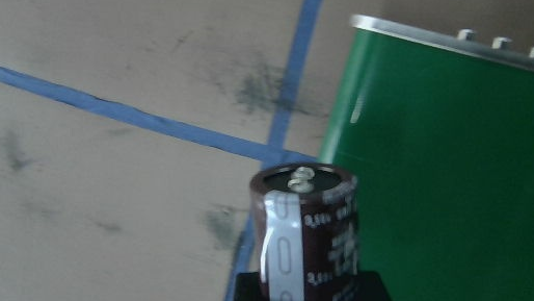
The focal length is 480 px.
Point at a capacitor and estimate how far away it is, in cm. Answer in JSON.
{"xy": [303, 203], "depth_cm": 11.9}
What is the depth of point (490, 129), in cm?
19.3
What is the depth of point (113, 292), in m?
0.319
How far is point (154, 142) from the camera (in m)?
0.298
